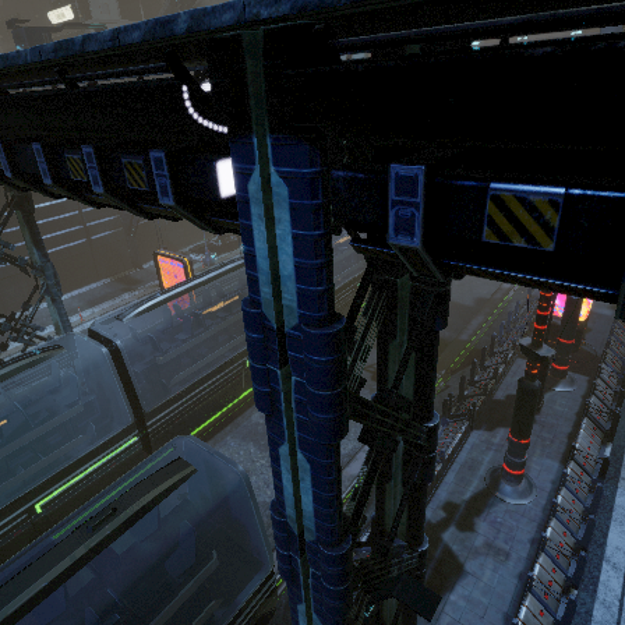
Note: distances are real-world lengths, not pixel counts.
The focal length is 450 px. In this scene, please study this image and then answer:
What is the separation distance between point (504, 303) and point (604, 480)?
44.6 feet

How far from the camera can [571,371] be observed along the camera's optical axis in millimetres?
18989

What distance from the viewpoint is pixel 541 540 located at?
447 inches

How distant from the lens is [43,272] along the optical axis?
48.3ft

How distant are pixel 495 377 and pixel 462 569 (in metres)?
7.65

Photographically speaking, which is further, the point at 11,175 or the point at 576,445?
the point at 576,445

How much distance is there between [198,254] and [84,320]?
958 centimetres

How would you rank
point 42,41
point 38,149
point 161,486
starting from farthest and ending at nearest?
point 42,41 → point 161,486 → point 38,149

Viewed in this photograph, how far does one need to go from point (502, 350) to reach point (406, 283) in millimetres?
14808

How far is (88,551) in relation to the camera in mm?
7331

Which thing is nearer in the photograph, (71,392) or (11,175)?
(11,175)

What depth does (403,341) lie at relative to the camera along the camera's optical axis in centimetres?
697

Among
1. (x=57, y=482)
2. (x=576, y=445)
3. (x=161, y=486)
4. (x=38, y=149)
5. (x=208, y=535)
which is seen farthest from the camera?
(x=576, y=445)

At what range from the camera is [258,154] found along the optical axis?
354 centimetres

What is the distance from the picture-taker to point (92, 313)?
2622 cm

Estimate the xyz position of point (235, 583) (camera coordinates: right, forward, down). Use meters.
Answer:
(-1.80, 10.52, 6.21)

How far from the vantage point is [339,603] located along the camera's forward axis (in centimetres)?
581

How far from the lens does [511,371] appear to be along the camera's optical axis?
19.2 m

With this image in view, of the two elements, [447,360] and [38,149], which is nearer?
[38,149]

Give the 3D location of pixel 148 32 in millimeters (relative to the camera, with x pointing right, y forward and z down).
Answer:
(-1079, 2817, -1843)

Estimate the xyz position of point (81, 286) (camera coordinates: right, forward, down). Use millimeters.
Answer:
(-15714, 29781, -1824)

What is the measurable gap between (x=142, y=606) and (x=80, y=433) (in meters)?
8.60

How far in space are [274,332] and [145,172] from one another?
2.21 m
